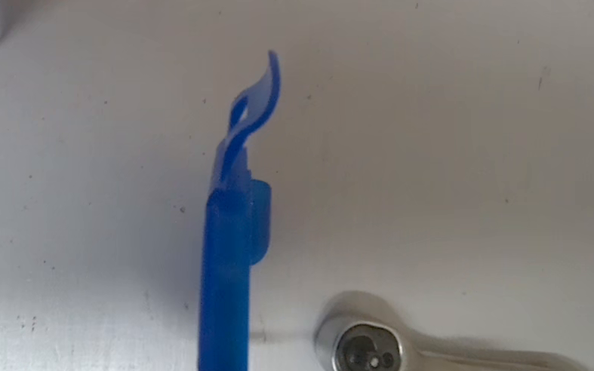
1. Which is more close to camera, the point at (353,79) or the point at (157,311)? Reply in plain English.
The nearer one is the point at (157,311).
2. How far does the camera sit from the point at (516,30)? Reply in plain English.
It's roughly 26.2 cm from the lens.
3. Which one is closer to the lens, the point at (286,331) or the point at (496,173), in this image? Reply in plain English.
The point at (286,331) is closer.
4. What's the range from the camera to the point at (42,268)? Reply in plain English.
Depth: 16.7 cm.
